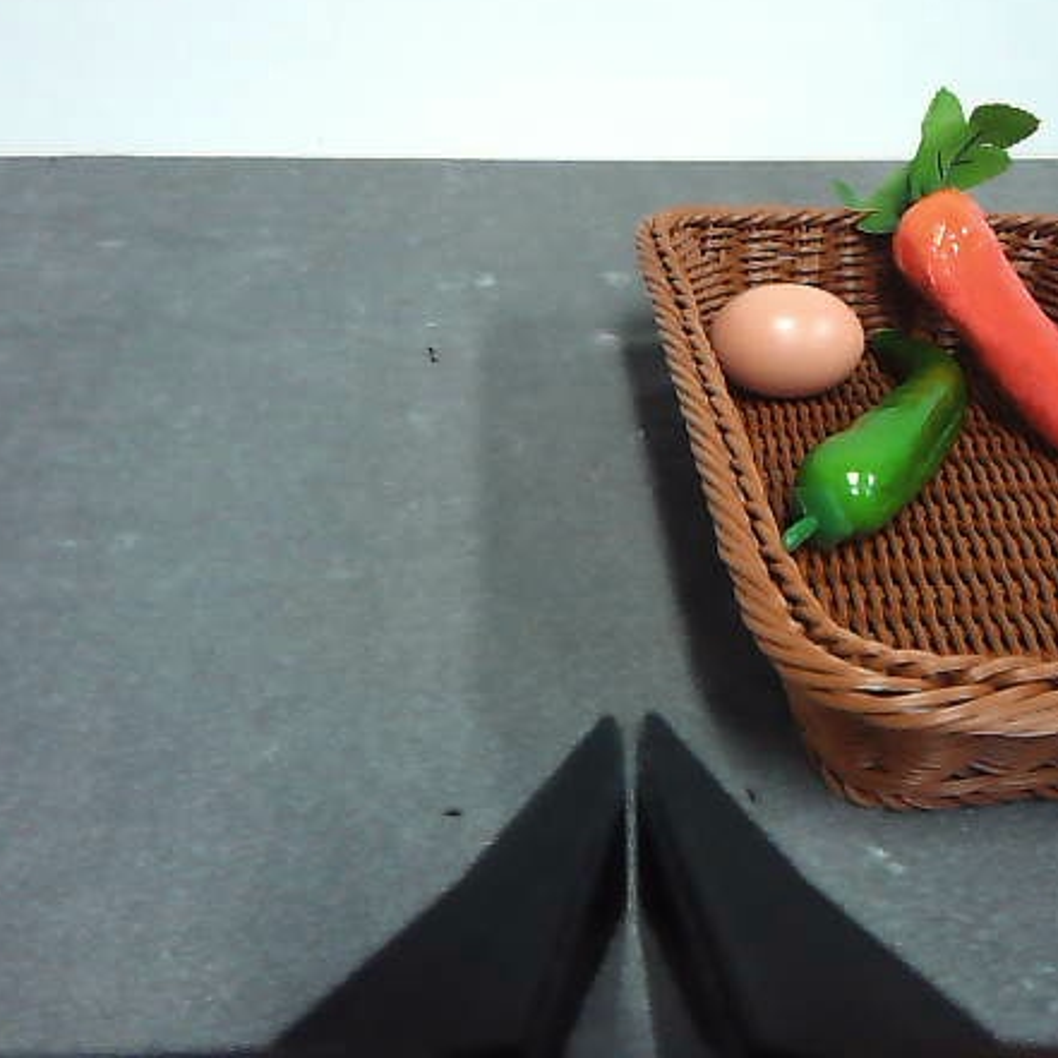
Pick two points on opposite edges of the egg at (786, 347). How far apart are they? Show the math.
Real span: about 4.4 cm
Opposite edges: (786, 284), (786, 399)
Span in the image = 399 - 284 = 115 px
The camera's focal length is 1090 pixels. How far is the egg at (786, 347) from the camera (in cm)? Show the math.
Distance from the camera = focal length * real span / span in the image = 1090 * 4.4 / 115 = 41.7 cm
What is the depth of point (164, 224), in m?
0.572
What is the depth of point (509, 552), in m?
0.351
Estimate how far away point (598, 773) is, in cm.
10.5
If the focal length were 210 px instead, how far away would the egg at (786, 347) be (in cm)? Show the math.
Distance from the camera = focal length * real span / span in the image = 210 * 4.4 / 115 = 8.0 cm
